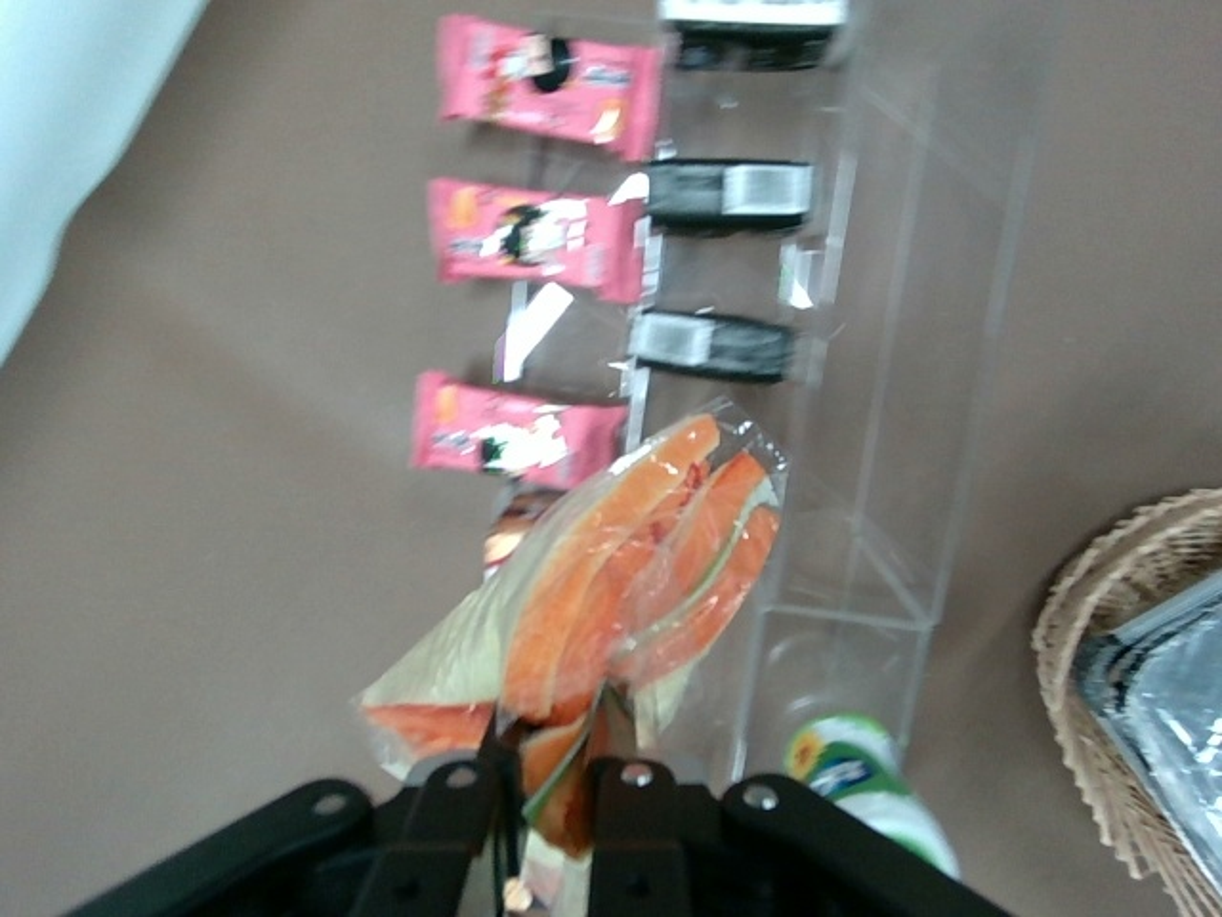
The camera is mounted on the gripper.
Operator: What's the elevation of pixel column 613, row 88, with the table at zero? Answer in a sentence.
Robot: Measured up from the table, pixel column 613, row 88 is at 6.5 centimeters.
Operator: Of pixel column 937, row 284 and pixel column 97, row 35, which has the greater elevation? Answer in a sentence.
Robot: The one that's higher is pixel column 97, row 35.
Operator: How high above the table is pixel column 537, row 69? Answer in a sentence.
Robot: Measured up from the table, pixel column 537, row 69 is at 6.8 centimeters.
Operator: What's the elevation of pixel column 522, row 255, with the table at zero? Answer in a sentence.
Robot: Pixel column 522, row 255 is 6.9 centimeters above the table.
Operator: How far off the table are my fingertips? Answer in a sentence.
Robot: To bring its tips level with the table, the hand must descend 34.4 centimeters.
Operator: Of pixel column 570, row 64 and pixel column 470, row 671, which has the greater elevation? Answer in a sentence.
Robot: The one that's higher is pixel column 470, row 671.
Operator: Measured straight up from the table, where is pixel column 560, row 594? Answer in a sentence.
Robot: Pixel column 560, row 594 is 35.1 centimeters above the table.
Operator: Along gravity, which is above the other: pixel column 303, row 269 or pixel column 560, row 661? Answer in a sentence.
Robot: The one that's higher is pixel column 560, row 661.
